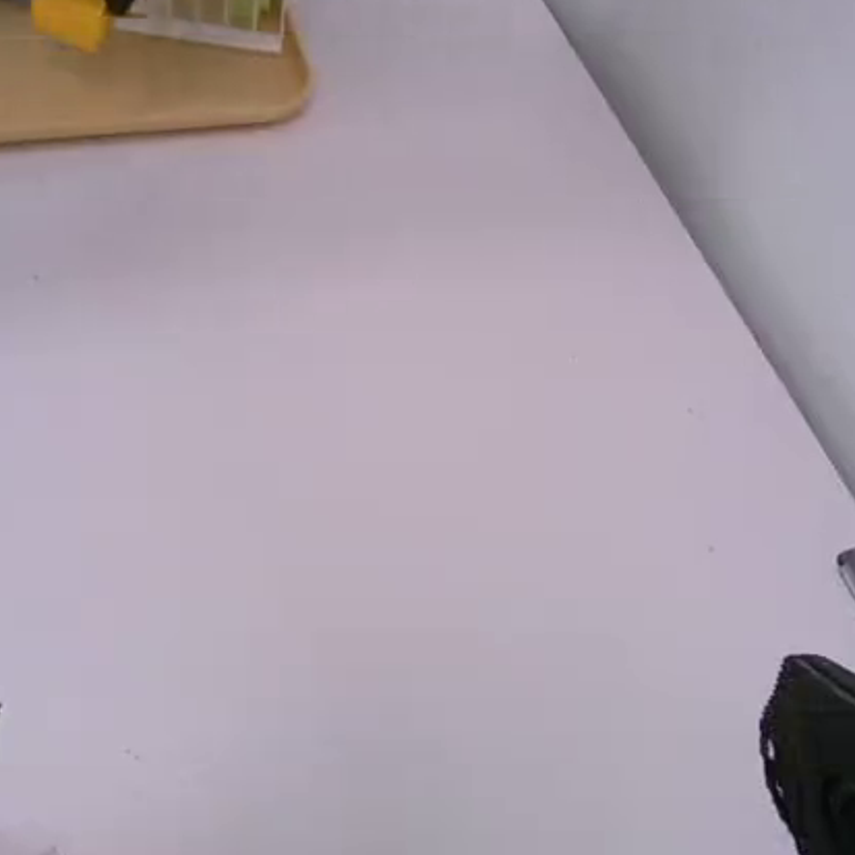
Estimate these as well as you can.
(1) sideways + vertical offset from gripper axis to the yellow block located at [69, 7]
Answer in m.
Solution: 0.149 metres to the left; 0.078 metres up
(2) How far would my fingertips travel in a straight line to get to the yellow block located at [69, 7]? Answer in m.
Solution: 0.391 metres
